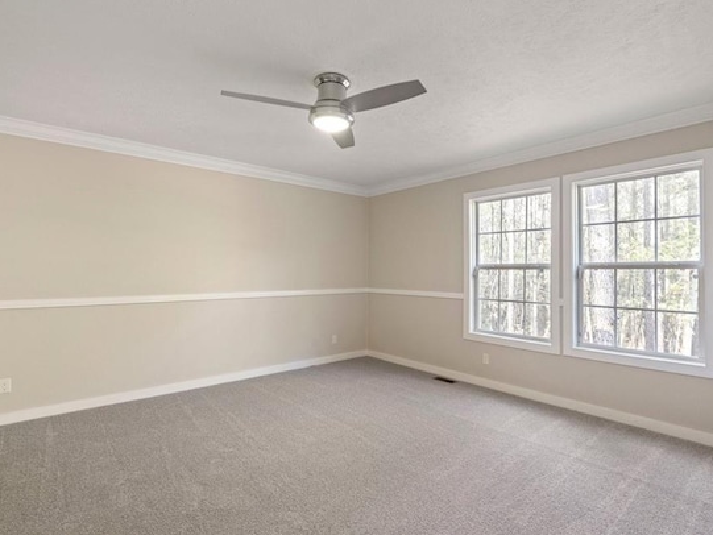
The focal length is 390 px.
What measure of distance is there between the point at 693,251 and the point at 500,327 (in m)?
1.93

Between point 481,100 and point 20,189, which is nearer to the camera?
point 481,100

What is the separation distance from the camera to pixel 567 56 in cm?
222

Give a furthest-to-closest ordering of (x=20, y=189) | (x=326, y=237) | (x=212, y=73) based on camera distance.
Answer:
(x=326, y=237) > (x=20, y=189) > (x=212, y=73)

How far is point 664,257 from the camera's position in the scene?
3.18 m

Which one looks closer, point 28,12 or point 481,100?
point 28,12

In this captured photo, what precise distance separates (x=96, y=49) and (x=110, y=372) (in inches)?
116

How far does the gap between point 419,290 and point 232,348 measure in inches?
97.8

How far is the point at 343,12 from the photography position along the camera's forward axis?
1874mm

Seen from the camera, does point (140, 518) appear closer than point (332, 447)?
Yes

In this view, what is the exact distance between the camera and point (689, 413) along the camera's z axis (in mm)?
2990

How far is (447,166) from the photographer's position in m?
4.69

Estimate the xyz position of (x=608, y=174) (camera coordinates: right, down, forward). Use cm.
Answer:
(228, -84, 344)

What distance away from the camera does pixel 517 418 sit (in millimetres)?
3458

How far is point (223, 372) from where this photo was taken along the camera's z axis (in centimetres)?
460

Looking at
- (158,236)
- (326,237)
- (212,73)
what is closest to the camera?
(212,73)

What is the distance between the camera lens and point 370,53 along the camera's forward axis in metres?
2.22

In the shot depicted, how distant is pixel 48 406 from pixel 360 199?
435 cm

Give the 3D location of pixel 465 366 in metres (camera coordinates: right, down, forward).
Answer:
(1.32, 1.19, 4.62)

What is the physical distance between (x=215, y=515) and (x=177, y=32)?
2.59 meters

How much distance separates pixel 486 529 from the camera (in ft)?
6.54

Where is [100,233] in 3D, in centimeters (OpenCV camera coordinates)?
(-248, -33, 383)

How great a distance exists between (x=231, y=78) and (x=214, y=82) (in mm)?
153
